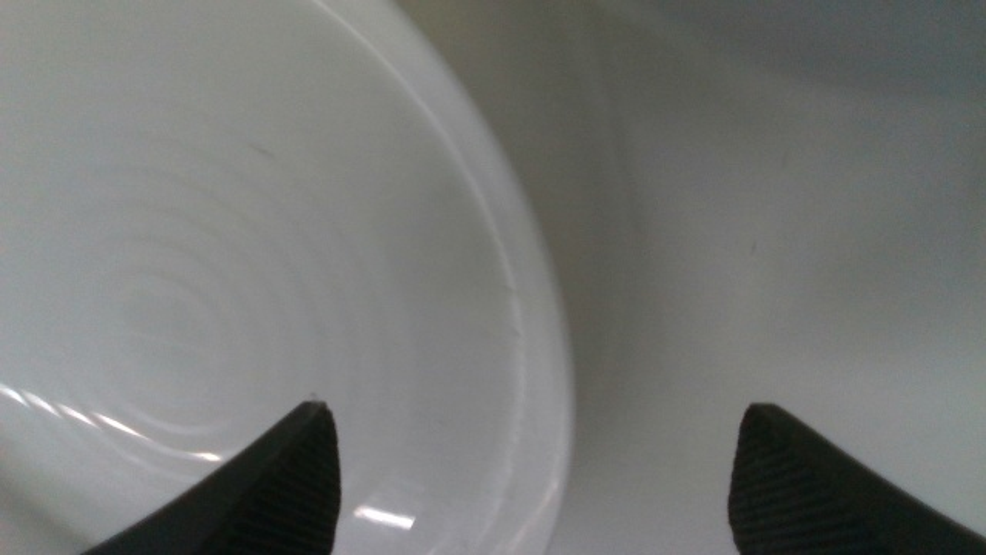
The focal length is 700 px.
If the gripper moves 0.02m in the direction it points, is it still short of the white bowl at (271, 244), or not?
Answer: Yes
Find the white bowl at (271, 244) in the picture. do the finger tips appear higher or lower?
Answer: Lower
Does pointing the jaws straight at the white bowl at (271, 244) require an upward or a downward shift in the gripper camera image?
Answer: Up
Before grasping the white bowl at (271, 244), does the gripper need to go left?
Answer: Yes
